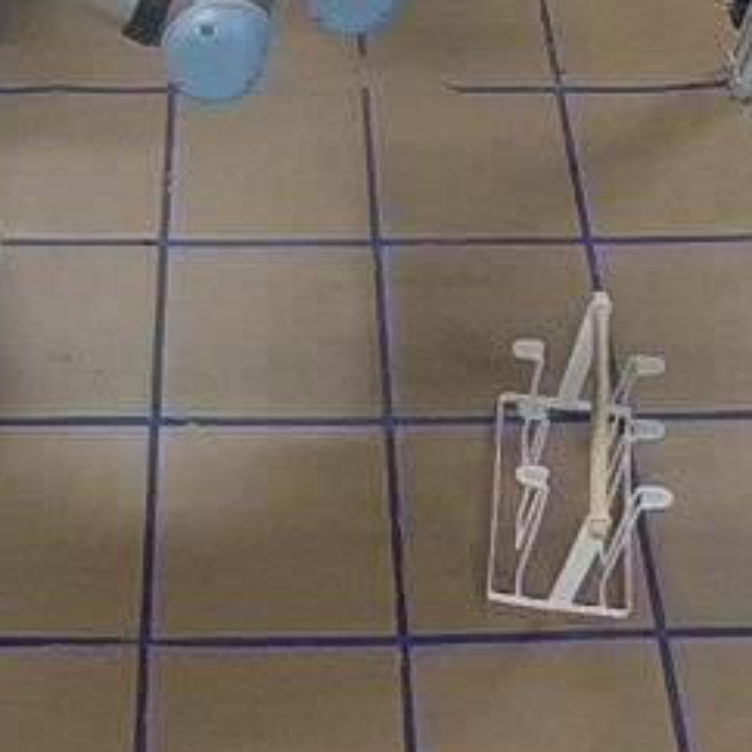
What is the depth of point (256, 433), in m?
1.17
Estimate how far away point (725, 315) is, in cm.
123.9
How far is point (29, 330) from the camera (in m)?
1.24
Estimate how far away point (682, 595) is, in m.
1.08
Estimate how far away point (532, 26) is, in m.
1.47
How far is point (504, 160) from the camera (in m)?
1.35
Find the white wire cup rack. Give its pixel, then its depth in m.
(560, 458), 1.152 m
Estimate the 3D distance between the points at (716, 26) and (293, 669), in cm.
101.6
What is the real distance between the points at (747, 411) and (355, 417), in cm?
40.3
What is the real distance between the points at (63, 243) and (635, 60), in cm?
75.6
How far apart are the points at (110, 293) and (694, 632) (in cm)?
69.3
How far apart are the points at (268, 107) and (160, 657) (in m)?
0.72
